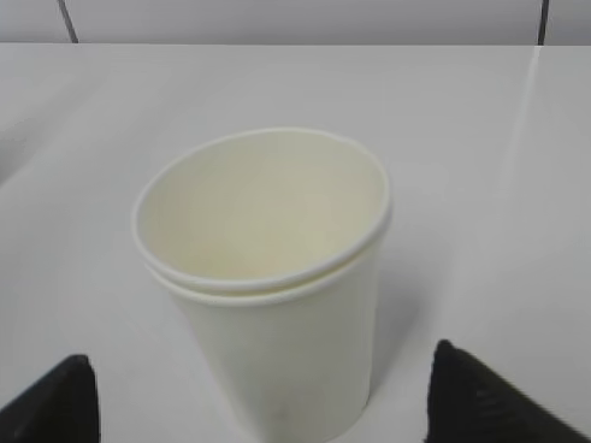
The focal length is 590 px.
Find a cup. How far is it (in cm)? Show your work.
Position in the image: (260, 228)
Edges: (218, 139), (369, 390)
Span in pixels = √((369 − 218)² + (390 − 139)²) = 293 px
Actual span ≈ 9.8 cm
Depth = focal length × actual span ÷ span in pixels = 590 × 9.8 ÷ 293 = 19.7 cm
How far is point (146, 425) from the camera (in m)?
0.22
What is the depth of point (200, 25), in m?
0.51
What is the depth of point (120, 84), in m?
0.47
